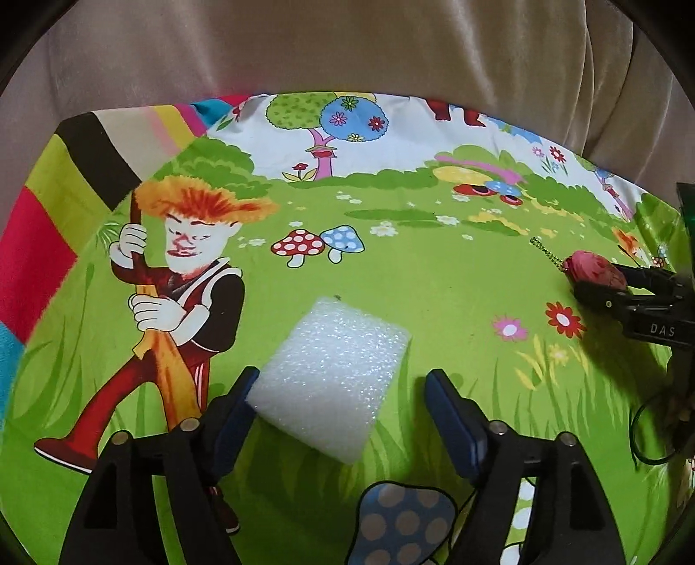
### the white foam block near <322, 387>, width
1) 52 mm
2) 25 mm
1) 52 mm

### How far off is the cartoon-print cloth near <404, 208> from whoever took this picture?
1) 138 mm
2) 221 mm
3) 85 mm
4) 53 mm
2) 221 mm

### Estimate depth: the white foam block near <322, 387>.
1) 107 mm
2) 197 mm
1) 107 mm

